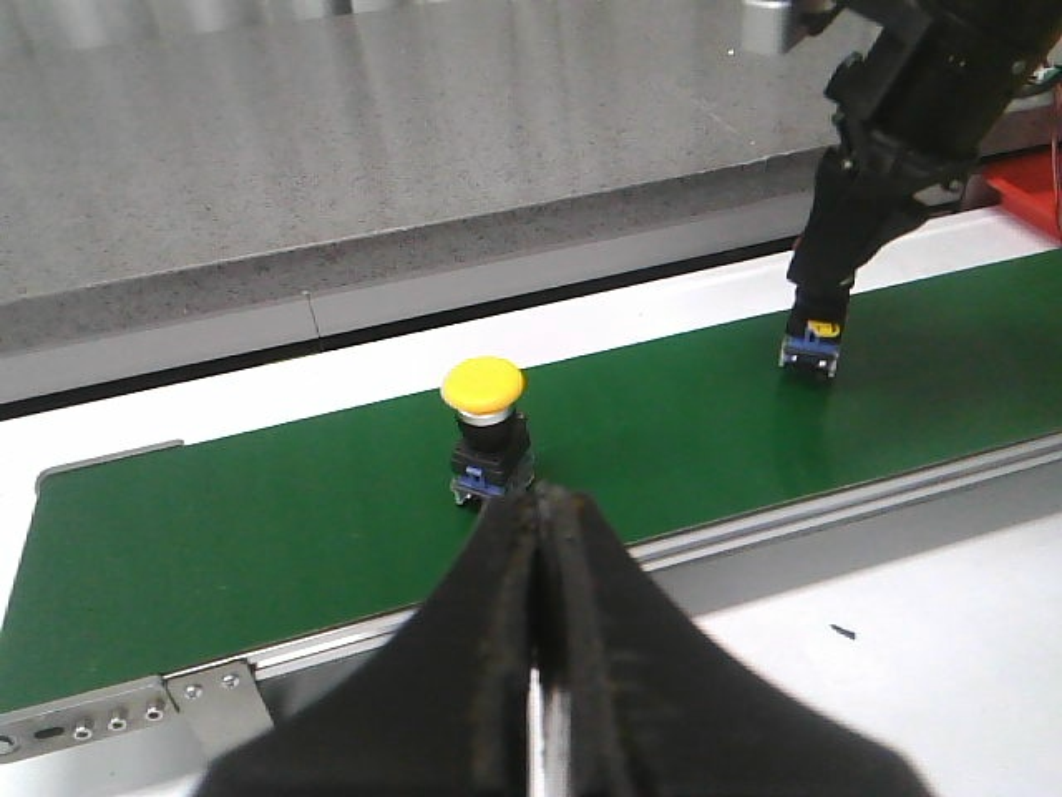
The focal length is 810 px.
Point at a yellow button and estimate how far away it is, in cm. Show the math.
Location: (485, 386)
Endpoints: (442, 386), (523, 386)
Size in pixels = 523 - 442 = 81 px
Physical size ≈ 3.6 cm
Distance = focal length × physical size / size in pixels = 810 × 3.6 / 81 = 36.0 cm
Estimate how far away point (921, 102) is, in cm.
34.3
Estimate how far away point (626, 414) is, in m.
0.46
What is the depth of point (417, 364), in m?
0.62
